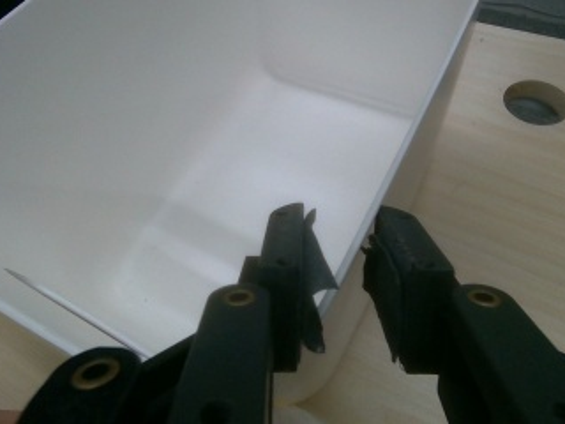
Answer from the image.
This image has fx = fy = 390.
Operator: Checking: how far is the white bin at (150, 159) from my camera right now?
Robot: It's 27.0 centimetres away.
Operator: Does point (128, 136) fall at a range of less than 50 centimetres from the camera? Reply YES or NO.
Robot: YES
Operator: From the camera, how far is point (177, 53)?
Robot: 26.2 centimetres or so.
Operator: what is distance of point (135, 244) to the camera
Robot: Close to 26.8 centimetres.
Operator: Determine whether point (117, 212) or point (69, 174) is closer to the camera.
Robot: The nearer one is point (69, 174).
